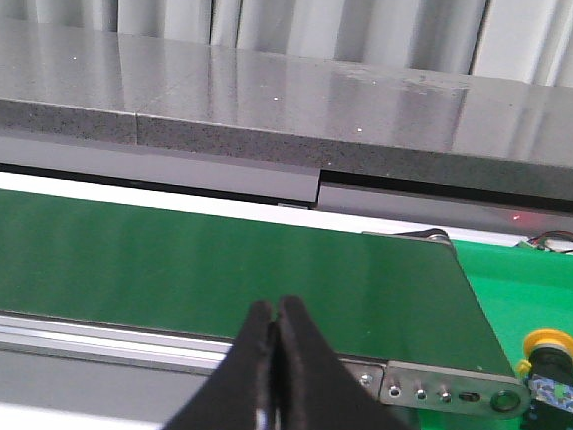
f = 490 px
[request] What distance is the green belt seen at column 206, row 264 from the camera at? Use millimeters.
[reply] Roughly 348mm.
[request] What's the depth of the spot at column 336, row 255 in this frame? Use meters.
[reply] The camera is 0.380m from the spot at column 336, row 255.
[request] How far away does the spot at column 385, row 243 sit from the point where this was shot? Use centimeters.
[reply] Approximately 40.8cm.
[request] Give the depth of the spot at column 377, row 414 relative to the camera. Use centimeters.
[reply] Roughly 6.9cm from the viewpoint.
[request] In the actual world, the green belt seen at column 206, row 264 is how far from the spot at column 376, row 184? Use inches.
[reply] Around 12.6in.
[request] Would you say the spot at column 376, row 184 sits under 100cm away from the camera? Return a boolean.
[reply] True
